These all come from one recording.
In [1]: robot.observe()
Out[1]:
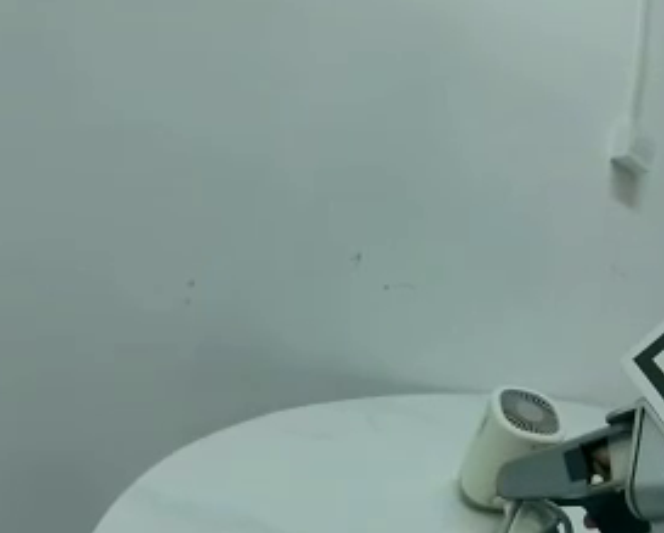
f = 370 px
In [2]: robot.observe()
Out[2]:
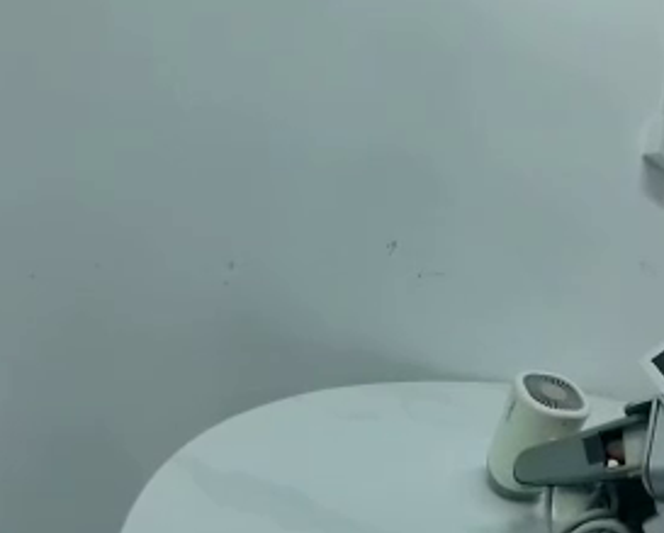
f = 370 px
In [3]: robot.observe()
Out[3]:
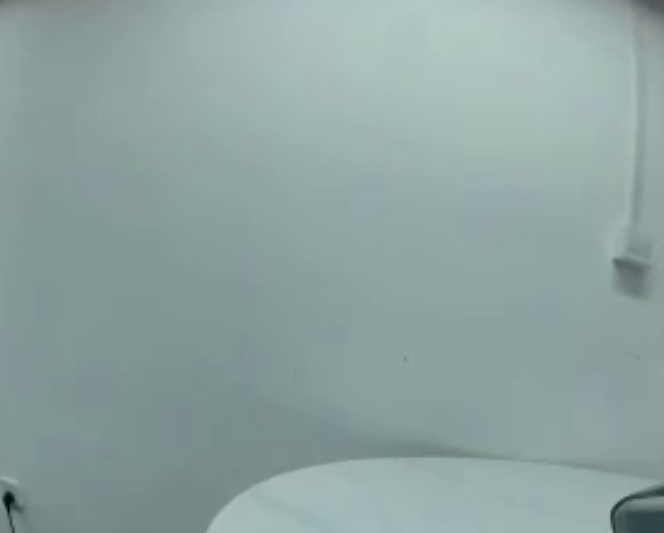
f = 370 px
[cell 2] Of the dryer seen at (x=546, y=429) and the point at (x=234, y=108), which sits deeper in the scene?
the point at (x=234, y=108)
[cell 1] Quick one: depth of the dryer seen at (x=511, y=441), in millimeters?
around 246 millimetres
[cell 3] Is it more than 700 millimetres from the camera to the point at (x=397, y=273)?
yes
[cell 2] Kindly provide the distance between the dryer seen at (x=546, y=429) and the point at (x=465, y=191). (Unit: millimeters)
around 477 millimetres
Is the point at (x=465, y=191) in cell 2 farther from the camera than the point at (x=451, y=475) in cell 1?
yes
